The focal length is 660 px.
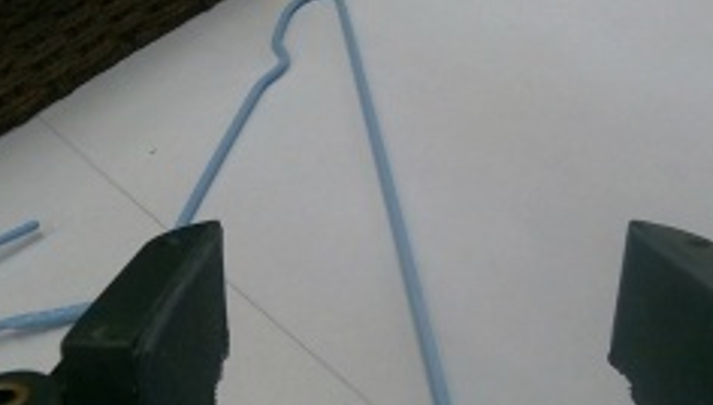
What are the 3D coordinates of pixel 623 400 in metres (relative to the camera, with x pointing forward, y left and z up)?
(0.189, -0.078, -0.058)

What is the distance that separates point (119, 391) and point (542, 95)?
25.3 cm

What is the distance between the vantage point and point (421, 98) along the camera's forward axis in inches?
11.95

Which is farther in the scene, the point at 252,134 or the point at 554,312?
the point at 252,134

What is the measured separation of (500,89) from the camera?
29.7 cm

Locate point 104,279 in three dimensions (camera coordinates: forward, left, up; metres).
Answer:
(0.265, 0.102, -0.031)

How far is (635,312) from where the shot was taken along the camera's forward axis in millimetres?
97

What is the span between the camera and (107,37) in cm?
36.8

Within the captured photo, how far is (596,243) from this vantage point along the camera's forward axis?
0.752ft

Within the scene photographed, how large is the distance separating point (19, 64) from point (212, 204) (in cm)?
14.6

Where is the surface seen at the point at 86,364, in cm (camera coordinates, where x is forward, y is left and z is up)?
(6.8, 2.8, -1.7)

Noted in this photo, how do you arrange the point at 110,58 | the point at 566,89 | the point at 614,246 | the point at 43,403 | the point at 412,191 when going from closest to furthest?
the point at 43,403 → the point at 614,246 → the point at 412,191 → the point at 566,89 → the point at 110,58

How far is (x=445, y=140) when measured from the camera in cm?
28.1

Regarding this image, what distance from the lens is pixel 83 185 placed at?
30.9 centimetres

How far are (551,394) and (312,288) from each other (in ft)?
0.301

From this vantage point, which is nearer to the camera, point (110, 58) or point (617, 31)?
point (617, 31)

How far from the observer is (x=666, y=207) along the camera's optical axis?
23.3cm

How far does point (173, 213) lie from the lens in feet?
0.932

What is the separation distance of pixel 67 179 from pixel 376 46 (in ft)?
0.539

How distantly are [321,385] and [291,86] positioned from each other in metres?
0.167

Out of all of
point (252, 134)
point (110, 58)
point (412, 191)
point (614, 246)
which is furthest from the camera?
point (110, 58)

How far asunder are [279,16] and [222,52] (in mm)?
40

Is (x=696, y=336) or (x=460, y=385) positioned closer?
(x=696, y=336)
